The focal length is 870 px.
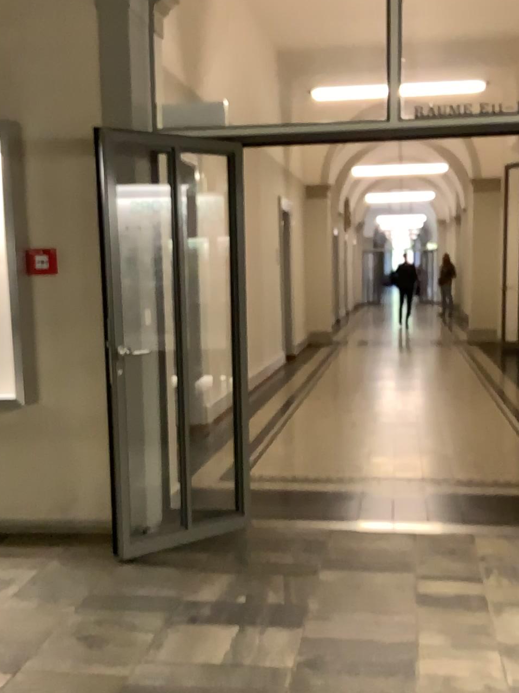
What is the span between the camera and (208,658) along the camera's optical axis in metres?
3.23

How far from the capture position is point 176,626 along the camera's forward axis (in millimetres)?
3534

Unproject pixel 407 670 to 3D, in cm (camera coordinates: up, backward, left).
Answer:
(-117, -309, -54)

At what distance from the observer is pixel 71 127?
4631 mm

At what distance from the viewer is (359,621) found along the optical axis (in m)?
3.51

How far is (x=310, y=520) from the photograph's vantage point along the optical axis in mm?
4735

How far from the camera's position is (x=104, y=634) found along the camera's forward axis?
3.47 m

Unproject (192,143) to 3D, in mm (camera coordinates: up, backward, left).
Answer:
(1025, -4447, 335)

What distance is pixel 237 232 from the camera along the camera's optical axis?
4668mm

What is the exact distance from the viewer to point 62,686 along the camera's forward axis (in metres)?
3.03

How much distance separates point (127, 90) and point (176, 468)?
77.2 inches

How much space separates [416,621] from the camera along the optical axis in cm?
349

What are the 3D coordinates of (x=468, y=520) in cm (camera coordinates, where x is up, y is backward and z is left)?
(-94, -465, -113)

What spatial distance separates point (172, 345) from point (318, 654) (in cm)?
179

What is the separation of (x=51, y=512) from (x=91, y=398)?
69 centimetres
